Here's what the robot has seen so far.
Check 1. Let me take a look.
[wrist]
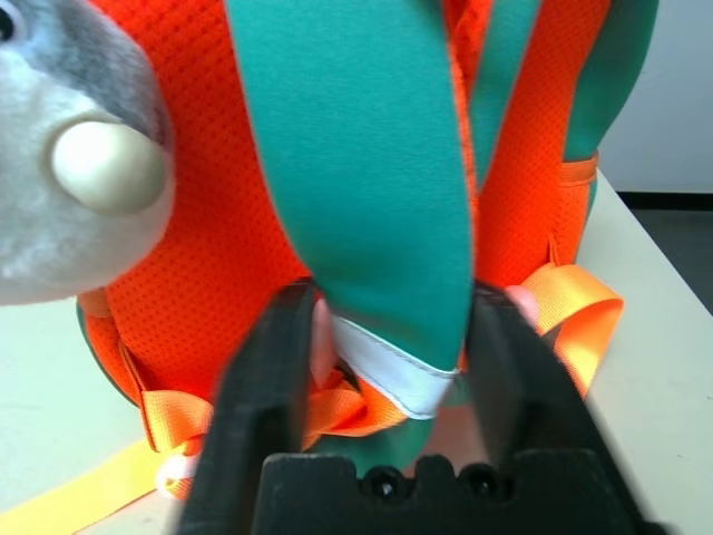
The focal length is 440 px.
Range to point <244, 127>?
approx. 11.7 cm
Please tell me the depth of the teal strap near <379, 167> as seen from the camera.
approx. 9.8 cm
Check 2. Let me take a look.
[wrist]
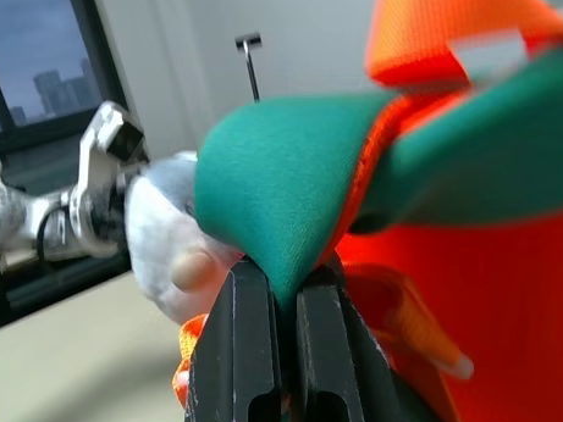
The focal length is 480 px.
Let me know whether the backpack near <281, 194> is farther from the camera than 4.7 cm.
yes
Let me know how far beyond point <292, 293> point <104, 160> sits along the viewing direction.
approx. 33.3 cm
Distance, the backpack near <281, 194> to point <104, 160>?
approx. 36.9 cm
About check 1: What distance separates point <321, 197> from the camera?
approx. 10.0 cm
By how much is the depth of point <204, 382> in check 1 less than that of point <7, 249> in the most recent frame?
25.5 cm
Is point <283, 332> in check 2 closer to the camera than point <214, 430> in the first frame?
no
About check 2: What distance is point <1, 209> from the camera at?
approx. 41.7 cm
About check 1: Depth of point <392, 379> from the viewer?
approx. 11.7 cm
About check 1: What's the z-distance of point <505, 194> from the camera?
approx. 17.4 cm
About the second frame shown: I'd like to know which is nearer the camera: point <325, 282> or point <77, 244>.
point <325, 282>
